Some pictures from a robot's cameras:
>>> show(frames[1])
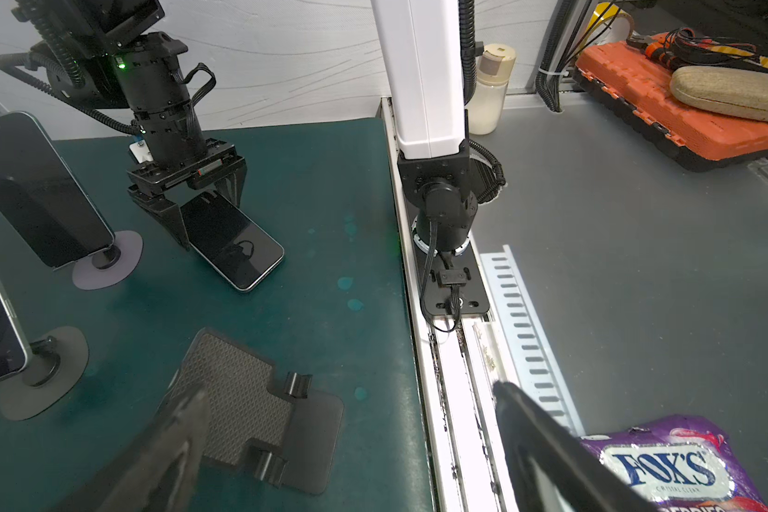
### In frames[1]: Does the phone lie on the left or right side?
left

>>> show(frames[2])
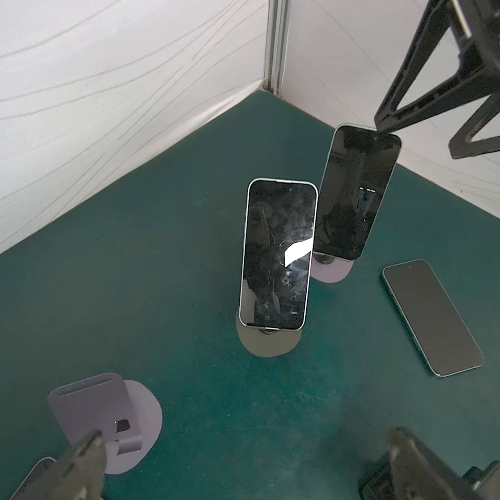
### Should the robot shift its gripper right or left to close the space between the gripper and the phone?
right

